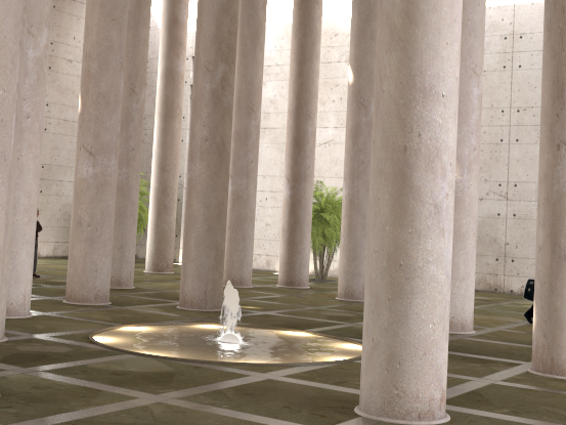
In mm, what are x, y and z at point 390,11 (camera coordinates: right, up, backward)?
(1007, 1880, -8438)

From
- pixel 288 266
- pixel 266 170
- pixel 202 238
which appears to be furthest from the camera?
pixel 266 170

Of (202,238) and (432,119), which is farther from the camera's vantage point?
(202,238)

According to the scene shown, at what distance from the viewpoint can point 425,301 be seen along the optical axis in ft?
27.2

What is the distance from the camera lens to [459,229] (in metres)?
15.5

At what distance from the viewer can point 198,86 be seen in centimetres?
1682

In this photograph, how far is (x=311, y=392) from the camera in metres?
9.44

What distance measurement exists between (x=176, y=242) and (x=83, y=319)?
58.2 ft

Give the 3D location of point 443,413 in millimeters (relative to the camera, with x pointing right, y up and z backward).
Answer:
(1470, -1832, -8486)

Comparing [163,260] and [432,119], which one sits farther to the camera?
[163,260]

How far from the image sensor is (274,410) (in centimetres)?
848

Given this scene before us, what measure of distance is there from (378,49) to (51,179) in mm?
23926

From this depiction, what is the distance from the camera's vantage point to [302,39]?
23609 millimetres

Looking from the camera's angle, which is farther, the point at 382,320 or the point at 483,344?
the point at 483,344

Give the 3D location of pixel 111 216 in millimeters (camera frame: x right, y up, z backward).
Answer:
(-3196, -73, -16824)

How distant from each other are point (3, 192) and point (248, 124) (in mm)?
14768

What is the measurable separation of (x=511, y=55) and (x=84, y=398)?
66.6 feet

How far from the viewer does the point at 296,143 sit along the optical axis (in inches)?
929

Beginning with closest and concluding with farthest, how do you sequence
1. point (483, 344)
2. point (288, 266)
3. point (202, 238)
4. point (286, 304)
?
1. point (483, 344)
2. point (202, 238)
3. point (286, 304)
4. point (288, 266)

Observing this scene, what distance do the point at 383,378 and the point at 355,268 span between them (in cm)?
1234

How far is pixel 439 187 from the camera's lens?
8.34 metres

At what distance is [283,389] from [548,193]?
14.5 feet

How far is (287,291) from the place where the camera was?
2232 cm
